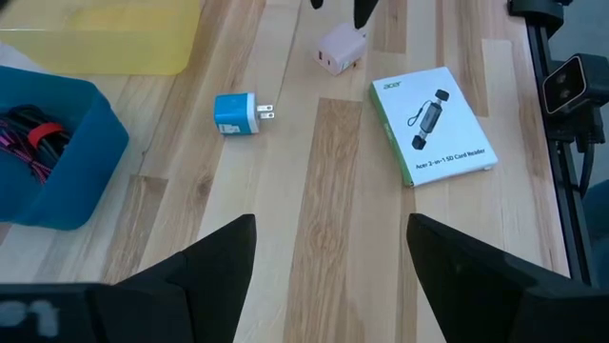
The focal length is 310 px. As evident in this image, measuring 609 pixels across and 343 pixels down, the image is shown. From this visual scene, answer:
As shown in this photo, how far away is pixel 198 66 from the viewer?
35.5 cm

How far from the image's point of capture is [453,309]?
0.262 ft

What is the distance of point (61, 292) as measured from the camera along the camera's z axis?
0.035 metres

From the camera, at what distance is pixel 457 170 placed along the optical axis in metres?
0.282

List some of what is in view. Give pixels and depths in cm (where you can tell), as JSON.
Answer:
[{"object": "SD card reader box", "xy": [433, 125], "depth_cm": 30.1}, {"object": "dark red cord", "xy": [29, 143]}]

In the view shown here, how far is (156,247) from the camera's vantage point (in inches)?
10.79

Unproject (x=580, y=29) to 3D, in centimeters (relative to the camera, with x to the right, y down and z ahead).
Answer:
(33.7, -17.8, 37.5)

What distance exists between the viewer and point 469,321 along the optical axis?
7.4 cm

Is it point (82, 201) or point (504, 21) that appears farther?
point (504, 21)

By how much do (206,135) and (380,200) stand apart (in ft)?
0.609

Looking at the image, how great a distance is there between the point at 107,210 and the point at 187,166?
8.4cm

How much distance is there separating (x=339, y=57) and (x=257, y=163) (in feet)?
0.481

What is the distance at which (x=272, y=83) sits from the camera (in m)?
0.344

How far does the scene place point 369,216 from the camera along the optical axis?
0.926 feet

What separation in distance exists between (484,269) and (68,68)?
43.8 cm

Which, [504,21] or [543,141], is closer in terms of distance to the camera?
[543,141]

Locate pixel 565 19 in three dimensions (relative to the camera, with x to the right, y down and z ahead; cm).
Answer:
(32.6, -19.5, 38.4)

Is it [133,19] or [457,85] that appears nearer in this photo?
[457,85]
